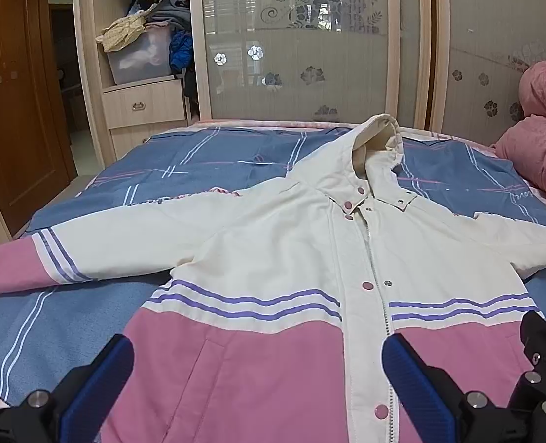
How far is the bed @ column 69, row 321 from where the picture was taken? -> ~0.306 meters
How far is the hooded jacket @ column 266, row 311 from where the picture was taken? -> ~0.326 meters
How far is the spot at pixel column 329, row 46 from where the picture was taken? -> ~1.078 meters
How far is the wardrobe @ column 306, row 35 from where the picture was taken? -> ~1.064 meters
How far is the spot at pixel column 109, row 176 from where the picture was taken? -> ~0.786 meters
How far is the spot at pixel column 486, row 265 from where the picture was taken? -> ~0.380 meters
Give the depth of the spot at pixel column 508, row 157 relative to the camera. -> ~0.927 meters
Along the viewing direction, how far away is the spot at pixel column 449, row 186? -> ~0.716 meters
